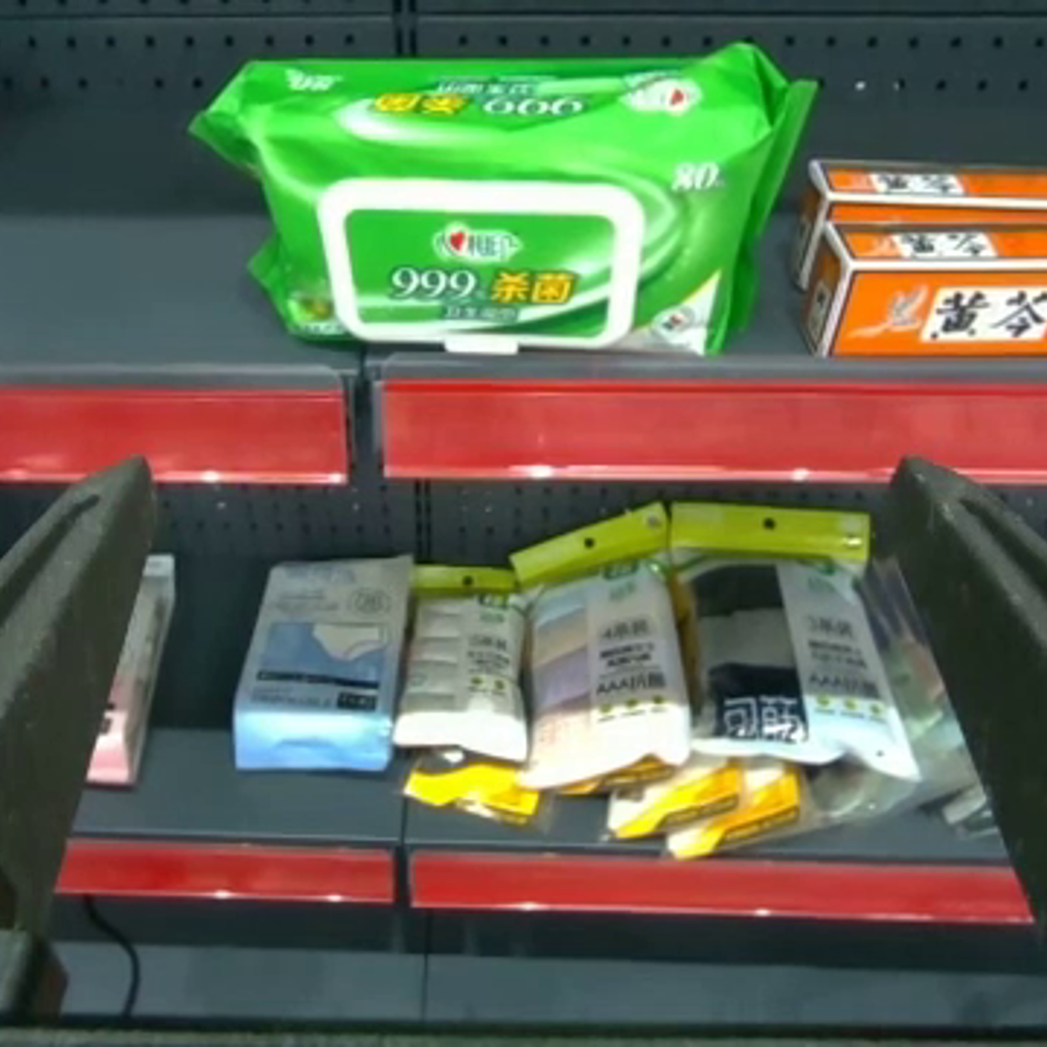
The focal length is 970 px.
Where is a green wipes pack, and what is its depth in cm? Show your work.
Pixel: (524, 202)
Opposite edges: (274, 215), (774, 197)
Size in the image = √((774 - 274)² + (215 - 197)²) = 500 px
Physical size ≈ 17.6 cm
Depth = focal length · physical size / size in the image = 970 · 17.6 / 500 = 34.1 cm
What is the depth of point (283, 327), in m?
0.416
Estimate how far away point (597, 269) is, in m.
0.341
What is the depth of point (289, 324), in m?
0.397
